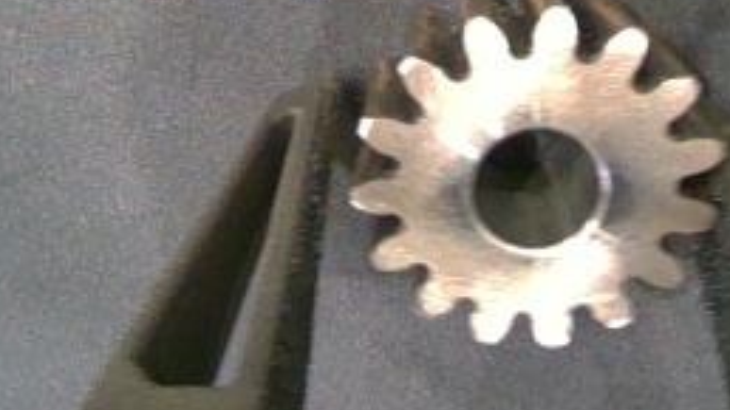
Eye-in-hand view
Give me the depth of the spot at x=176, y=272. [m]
0.091 m
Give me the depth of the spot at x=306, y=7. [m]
0.120 m
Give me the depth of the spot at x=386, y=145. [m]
0.104 m
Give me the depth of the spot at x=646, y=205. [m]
0.106 m
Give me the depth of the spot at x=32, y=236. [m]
0.138 m
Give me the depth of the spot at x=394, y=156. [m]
0.105 m
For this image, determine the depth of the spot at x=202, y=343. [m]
0.090 m
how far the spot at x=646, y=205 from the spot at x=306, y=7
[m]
0.050 m
